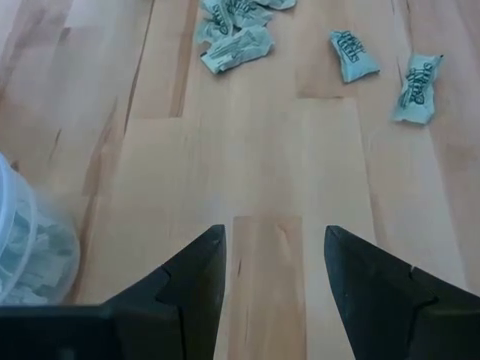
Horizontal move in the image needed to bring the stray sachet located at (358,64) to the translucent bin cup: left.
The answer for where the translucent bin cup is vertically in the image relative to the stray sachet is down.
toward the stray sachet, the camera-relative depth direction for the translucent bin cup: farther
